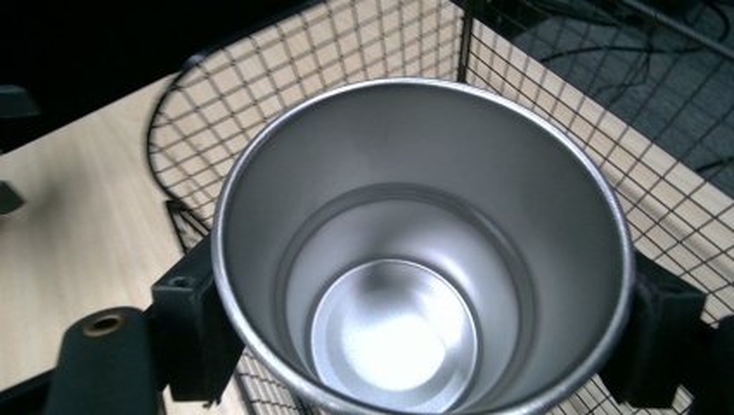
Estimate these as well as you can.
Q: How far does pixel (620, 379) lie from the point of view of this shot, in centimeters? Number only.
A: 6.5
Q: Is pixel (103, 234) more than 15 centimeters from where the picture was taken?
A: Yes.
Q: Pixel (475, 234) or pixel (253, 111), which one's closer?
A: pixel (475, 234)
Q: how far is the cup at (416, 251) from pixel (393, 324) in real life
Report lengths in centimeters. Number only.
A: 2.3
